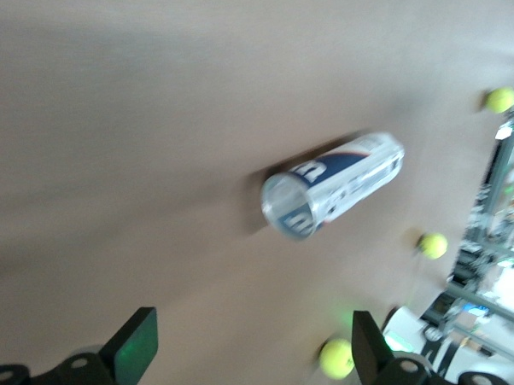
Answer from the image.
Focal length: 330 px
Vertical offset of the can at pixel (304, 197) w.r.t. gripper axis, end-effector frame. (in cm) Positive means up.
Answer:
5.3
What is the depth gap between the gripper fingertips and the can, along the approach direction only? (in cm)
Answer:
18.1
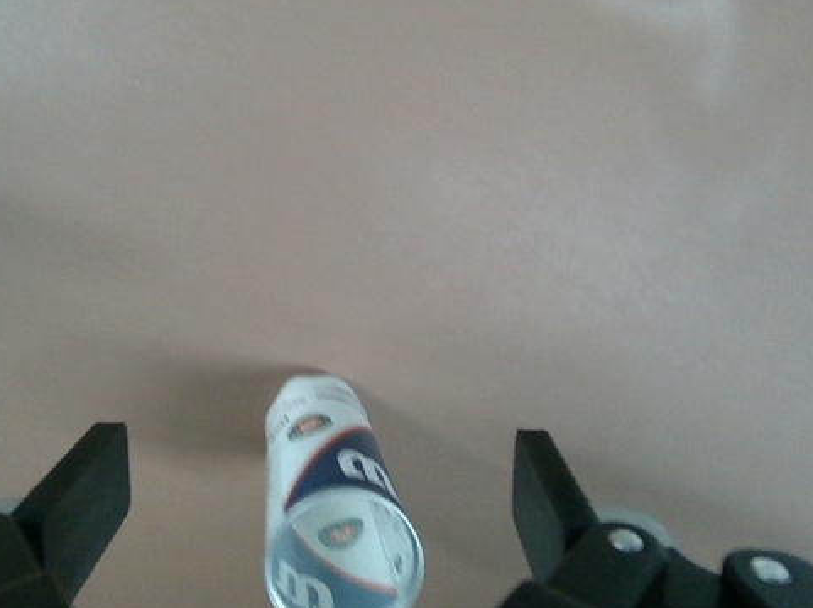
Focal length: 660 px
Vertical offset of the can w.r.t. gripper axis, end-effector frame. (in cm) Count up as positive.
Answer:
-8.4
What is the depth gap between the gripper fingertips and the can, along the approach direction only? (in cm)
Answer:
14.7
